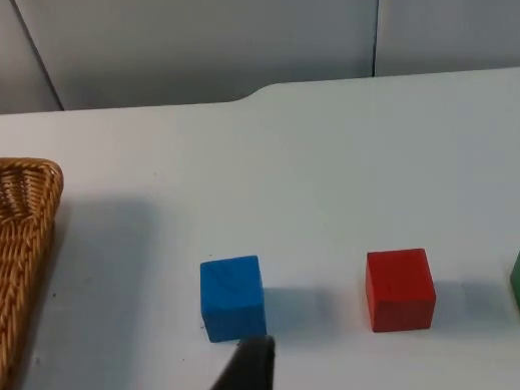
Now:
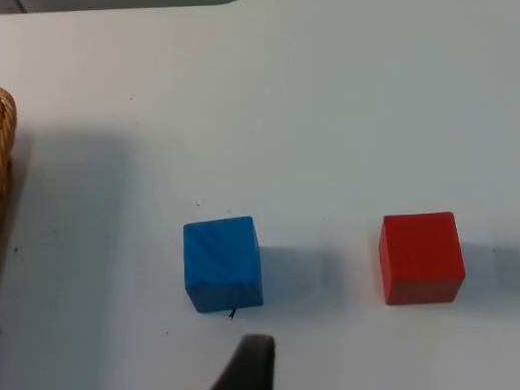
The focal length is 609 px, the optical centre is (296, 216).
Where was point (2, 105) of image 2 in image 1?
[51, 174]
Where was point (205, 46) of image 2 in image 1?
[218, 132]
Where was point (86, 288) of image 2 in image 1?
[115, 324]
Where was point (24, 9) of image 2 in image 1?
[63, 107]
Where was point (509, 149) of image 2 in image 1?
[473, 206]
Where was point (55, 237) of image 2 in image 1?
[89, 283]
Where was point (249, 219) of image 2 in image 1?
[255, 257]
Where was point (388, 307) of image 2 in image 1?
[373, 334]
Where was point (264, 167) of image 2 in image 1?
[266, 224]
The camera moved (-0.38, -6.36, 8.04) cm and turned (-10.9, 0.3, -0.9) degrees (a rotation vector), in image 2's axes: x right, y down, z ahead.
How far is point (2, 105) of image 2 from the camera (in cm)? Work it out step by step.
Match in image 1: (51, 174)
Lens distortion: small
Corrected for the turn = (51, 174) rotated by (10.9, -0.3, 0.9) degrees = (41, 50)
Shift in y = 50 - 105 = -55 px
Pixels from centre = 50 - 216 = -166 px
Depth = (focal length × move down - pixels from centre × move ahead) / shift = (609 × (-6.36) - (-166) × 8.04) / (-55) = (-3873.24 - (-1334.64)) / (-55) = -2538.6 / (-55) = 46.2 cm
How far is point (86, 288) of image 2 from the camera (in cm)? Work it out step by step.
Match in image 1: (115, 324)
Lens distortion: small
Corrected for the turn = (115, 324) rotated by (10.9, -0.3, 0.9) degrees = (113, 204)
Shift in y = 204 - 288 = -84 px
Pixels from centre = 204 - 216 = -12 px
Depth = (focal length × move down - pixels from centre × move ahead) / shift = (609 × (-6.36) - (-12) × 8.04) / (-84) = (-3873.24 - (-96.48)) / (-84) = -3776.76 / (-84) = 45.0 cm
